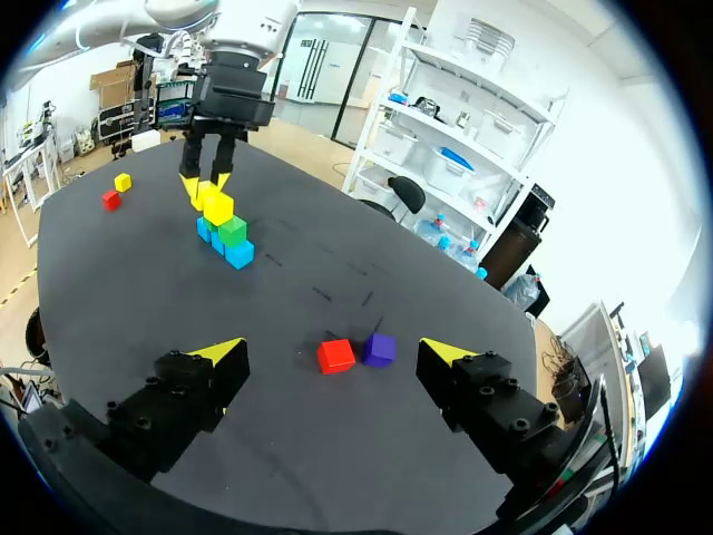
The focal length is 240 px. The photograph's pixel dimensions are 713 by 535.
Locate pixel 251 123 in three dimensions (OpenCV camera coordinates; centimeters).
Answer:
(-9.2, -14.0, 20.0)

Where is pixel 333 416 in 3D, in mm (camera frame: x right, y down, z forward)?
(-7, 168, 211)

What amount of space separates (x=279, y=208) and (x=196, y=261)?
0.655 feet

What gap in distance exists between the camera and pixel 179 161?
0.478m

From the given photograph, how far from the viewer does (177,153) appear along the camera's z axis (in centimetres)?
50.4

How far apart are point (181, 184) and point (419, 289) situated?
0.533 meters

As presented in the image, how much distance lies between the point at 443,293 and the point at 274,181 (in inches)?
17.34

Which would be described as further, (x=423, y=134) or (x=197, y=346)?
(x=423, y=134)

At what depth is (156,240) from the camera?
293 millimetres

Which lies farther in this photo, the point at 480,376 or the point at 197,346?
the point at 197,346

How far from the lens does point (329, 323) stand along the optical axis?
29.7 cm

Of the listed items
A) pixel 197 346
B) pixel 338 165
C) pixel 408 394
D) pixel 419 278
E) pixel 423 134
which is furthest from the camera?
pixel 338 165

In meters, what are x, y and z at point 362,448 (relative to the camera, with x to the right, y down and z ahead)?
(0.023, 0.201, 0.190)

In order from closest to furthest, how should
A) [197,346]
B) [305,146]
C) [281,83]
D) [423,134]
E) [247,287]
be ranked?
[197,346]
[247,287]
[423,134]
[305,146]
[281,83]

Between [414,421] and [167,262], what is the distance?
39.5 centimetres

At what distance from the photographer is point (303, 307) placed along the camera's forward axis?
0.304 metres

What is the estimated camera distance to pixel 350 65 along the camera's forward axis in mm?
2564

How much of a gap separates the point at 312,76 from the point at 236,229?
390.4 centimetres

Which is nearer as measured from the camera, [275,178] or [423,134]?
[275,178]

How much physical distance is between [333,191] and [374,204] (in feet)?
2.987

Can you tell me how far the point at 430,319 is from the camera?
0.355 meters

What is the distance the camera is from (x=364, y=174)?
166.6 centimetres

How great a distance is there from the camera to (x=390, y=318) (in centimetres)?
33.4
